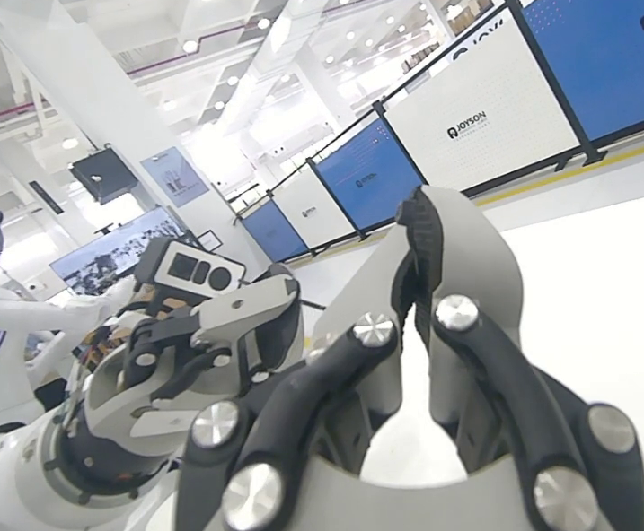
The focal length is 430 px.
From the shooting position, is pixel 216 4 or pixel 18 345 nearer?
pixel 18 345

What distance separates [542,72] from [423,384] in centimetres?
229.7

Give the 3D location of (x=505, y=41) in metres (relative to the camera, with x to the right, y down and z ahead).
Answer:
(1.067, -1.304, 2.035)

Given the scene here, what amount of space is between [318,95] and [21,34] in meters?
4.01

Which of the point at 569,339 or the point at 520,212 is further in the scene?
the point at 520,212

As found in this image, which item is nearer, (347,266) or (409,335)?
(409,335)

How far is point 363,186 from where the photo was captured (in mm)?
3589

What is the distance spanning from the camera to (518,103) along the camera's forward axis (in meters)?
2.19

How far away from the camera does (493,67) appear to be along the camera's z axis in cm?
217.0

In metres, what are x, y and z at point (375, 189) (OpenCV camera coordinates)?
(0.533, -0.683, 3.504)

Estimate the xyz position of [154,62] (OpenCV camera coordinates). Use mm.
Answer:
(-2713, -3562, 7535)

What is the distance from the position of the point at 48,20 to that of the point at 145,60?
222.2 centimetres

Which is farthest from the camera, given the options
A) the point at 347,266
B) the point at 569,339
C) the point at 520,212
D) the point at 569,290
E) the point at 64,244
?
the point at 64,244

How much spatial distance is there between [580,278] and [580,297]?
0.03 metres

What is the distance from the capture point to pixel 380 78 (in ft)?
24.06

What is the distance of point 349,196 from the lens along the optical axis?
380.2 cm

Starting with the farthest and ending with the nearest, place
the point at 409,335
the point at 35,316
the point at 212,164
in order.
the point at 212,164 → the point at 35,316 → the point at 409,335

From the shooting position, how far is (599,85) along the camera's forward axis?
5.920 ft

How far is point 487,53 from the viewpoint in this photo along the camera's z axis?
2.15m

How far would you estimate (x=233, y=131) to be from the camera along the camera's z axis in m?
7.74

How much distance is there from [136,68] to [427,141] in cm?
640.5

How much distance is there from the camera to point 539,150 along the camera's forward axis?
227.5 cm

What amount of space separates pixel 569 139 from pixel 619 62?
512 mm
